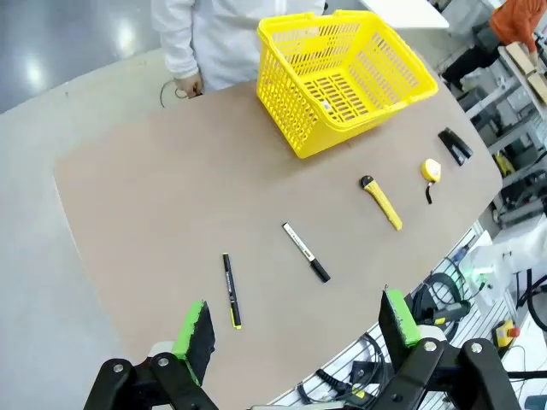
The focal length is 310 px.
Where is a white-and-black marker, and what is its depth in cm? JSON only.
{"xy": [314, 262], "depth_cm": 57.4}
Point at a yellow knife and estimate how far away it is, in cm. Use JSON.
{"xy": [369, 184], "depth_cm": 66.3}
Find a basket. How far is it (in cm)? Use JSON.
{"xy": [337, 73], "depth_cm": 75.6}
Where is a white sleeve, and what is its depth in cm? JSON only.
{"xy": [172, 14], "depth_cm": 62.5}
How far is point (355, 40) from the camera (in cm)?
67.3
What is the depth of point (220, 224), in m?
0.555
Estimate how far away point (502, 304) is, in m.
0.898
